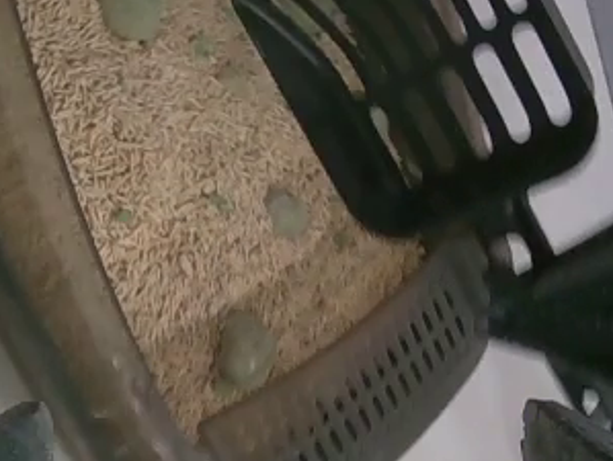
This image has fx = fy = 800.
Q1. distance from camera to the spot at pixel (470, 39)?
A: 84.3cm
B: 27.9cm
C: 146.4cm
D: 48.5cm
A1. B

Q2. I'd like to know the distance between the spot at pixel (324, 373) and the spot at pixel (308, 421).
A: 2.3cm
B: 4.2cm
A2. A

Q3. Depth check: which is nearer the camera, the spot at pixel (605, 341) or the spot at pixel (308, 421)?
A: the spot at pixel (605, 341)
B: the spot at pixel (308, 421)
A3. A

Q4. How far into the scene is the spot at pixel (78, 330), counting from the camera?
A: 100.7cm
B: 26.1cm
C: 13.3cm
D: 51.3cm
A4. B

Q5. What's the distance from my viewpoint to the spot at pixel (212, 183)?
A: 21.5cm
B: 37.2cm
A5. B

